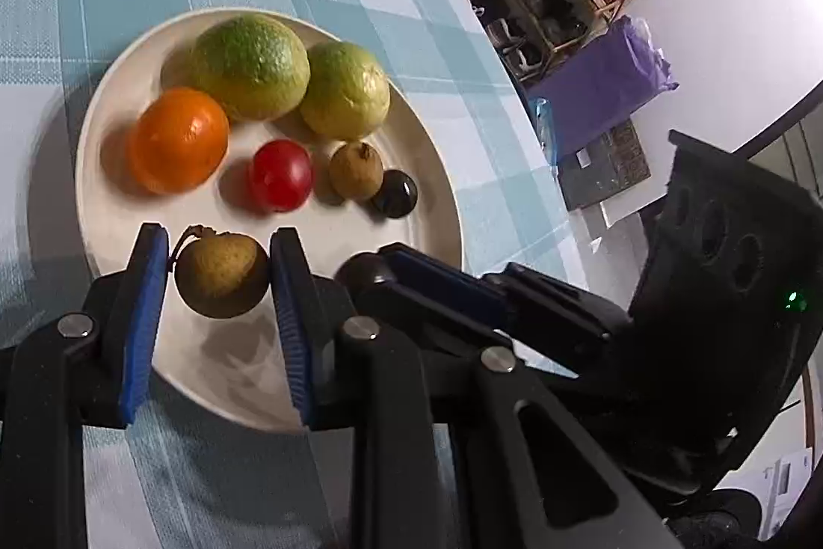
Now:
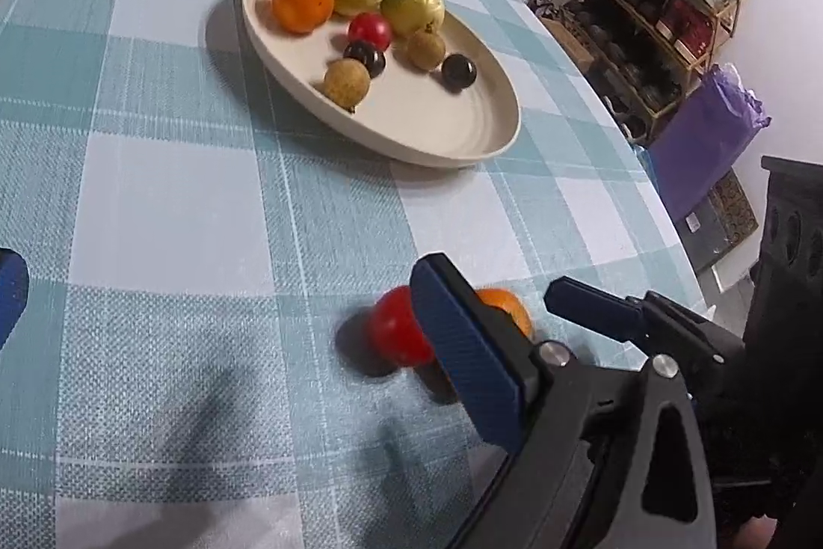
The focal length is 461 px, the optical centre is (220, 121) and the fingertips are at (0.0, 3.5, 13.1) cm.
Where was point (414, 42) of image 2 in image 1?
[339, 159]
